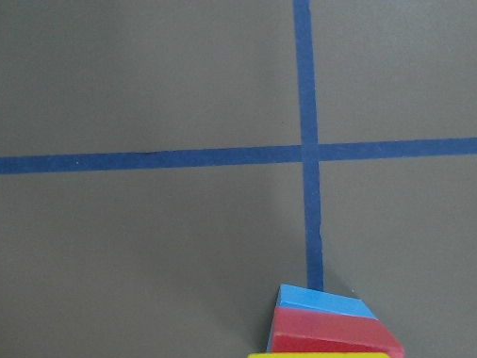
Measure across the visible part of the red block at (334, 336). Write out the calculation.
Real span ≈ 5.1 cm
Opposite edges: (274, 327), (402, 347)
Span in the image = √((402 − 274)² + (347 − 327)²) = 130 px
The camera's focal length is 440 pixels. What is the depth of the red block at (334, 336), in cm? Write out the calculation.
Depth = focal length × real span ÷ span in the image = 440 × 5.1 ÷ 130 = 17.3 cm
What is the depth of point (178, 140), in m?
0.26
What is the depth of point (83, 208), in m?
0.26
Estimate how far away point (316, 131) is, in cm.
26.1
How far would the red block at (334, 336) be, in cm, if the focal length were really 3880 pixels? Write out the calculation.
Depth = focal length × real span ÷ span in the image = 3880 × 5.1 ÷ 130 = 152.2 cm
